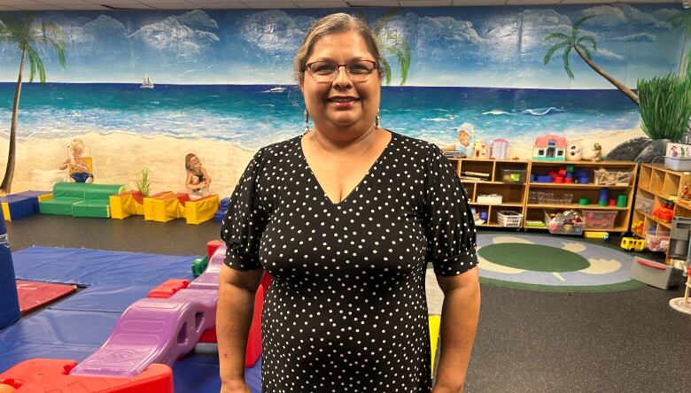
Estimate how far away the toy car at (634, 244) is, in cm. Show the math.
Edge pixels: (620, 242), (645, 245)
True size ≈ 30.2 cm
Apparent size = √((645 - 620)² + (245 - 242)²) = 25 px
Focal length ≈ 450 px
Depth = focal length · true size / apparent size = 450 · 30.2 / 25 = 543.6 cm
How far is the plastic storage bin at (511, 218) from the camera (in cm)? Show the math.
Edge pixels: (496, 218), (522, 219)
True size ≈ 35.0 cm
Apparent size = √((522 - 496)² + (219 - 218)²) = 26 px
Depth = focal length · true size / apparent size = 450 · 35.0 / 26 = 605.8 cm
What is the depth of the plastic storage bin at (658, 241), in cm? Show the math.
Edge pixels: (645, 242), (669, 242)
True size ≈ 25.6 cm
Apparent size = 669 - 645 = 24 px
Depth = focal length · true size / apparent size = 450 · 25.6 / 24 = 480.0 cm
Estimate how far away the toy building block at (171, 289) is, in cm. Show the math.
Edge pixels: (147, 296), (189, 281)
True size ≈ 29.0 cm
Apparent size = √((189 - 147)² + (296 - 281)²) = 45 px
Depth = focal length · true size / apparent size = 450 · 29.0 / 45 = 290.0 cm
